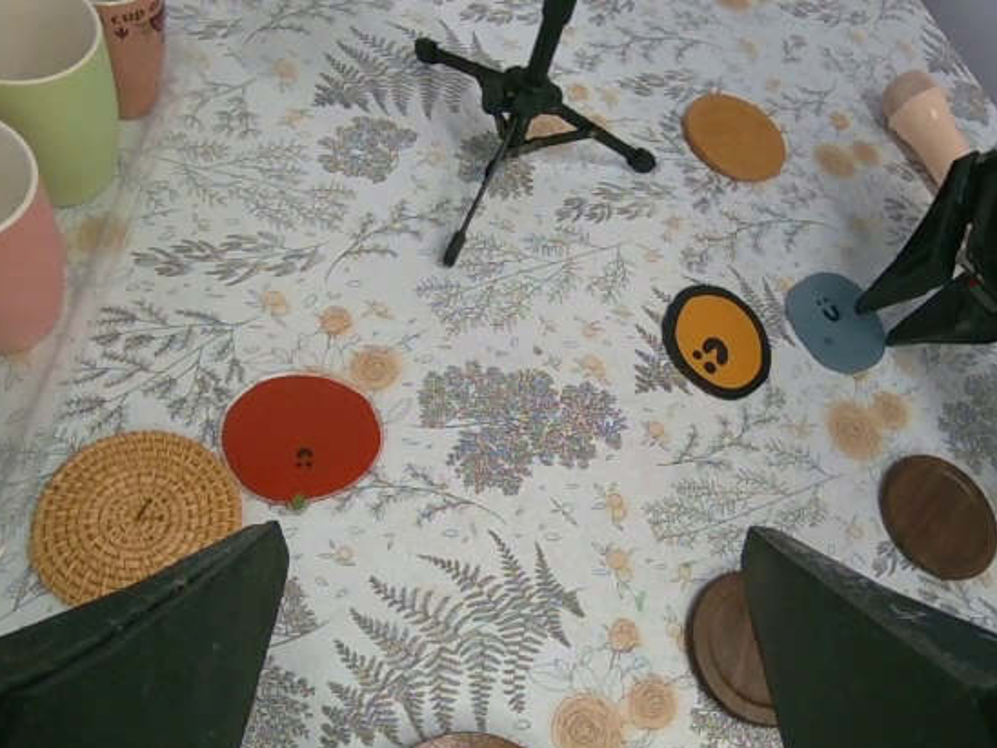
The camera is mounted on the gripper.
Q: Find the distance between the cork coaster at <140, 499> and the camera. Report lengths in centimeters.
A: It's about 39.9 cm away.
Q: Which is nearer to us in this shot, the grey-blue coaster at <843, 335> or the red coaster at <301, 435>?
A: Going with the red coaster.
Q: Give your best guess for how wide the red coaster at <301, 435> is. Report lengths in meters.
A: Around 0.087 m across.
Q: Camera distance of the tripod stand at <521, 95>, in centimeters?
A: Roughly 50.5 cm.
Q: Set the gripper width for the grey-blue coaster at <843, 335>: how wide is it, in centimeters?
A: I'd estimate 8.2 cm.
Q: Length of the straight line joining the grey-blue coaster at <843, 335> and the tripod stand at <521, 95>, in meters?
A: Close to 0.292 m.
